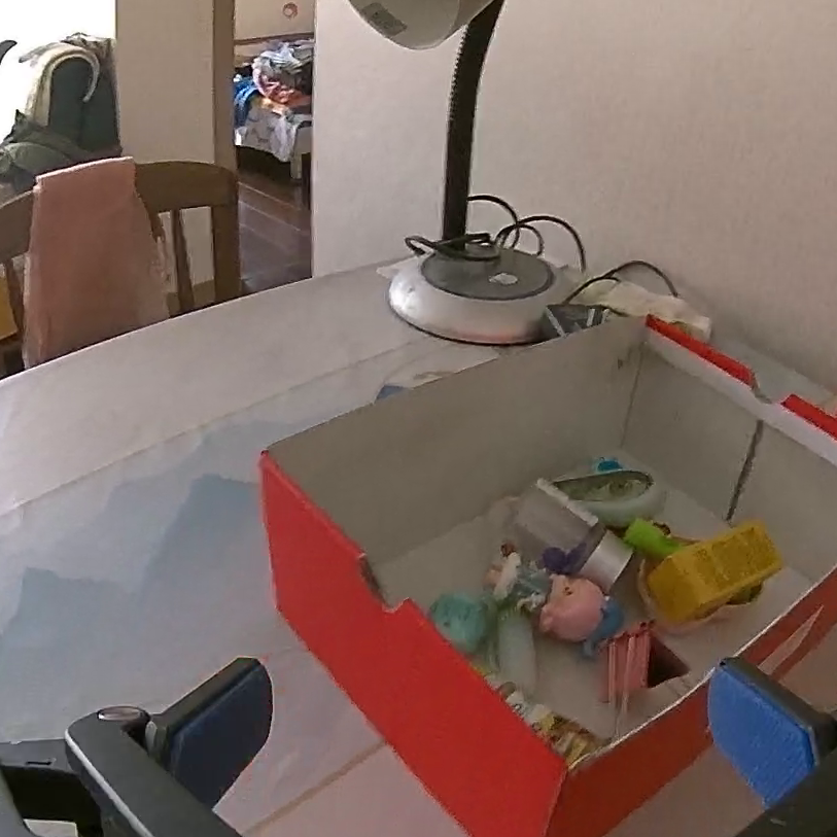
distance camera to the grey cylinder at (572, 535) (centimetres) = 40.8
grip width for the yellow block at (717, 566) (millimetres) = 33
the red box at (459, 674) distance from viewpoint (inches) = 10.1
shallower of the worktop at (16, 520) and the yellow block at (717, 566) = yellow block
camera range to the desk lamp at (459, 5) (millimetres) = 399
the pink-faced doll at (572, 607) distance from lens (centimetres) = 37.7
